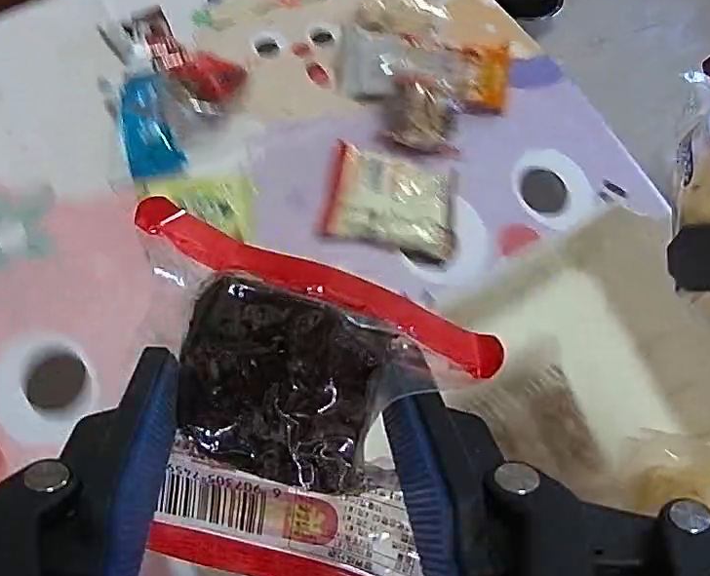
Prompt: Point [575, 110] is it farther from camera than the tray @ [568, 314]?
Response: Yes.

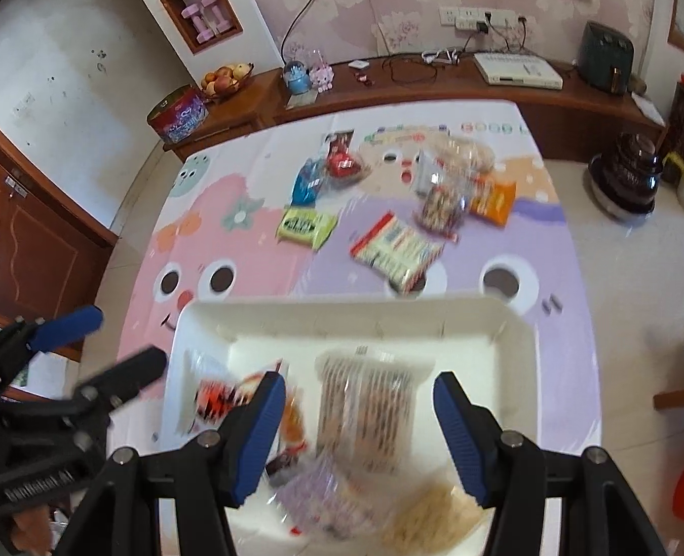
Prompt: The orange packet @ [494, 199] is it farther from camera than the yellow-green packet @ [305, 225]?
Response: No.

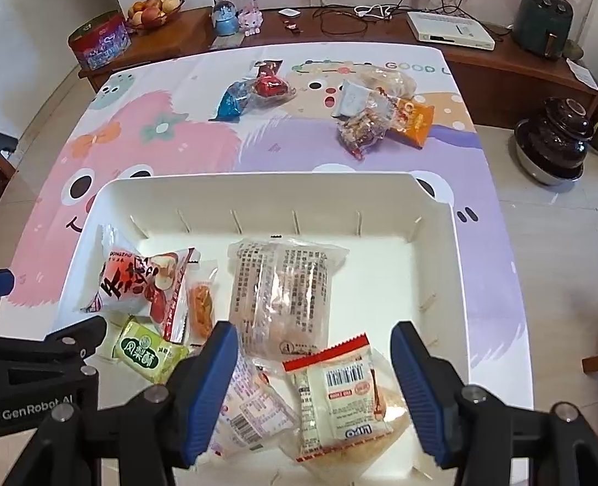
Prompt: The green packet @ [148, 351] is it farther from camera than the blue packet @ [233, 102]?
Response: No.

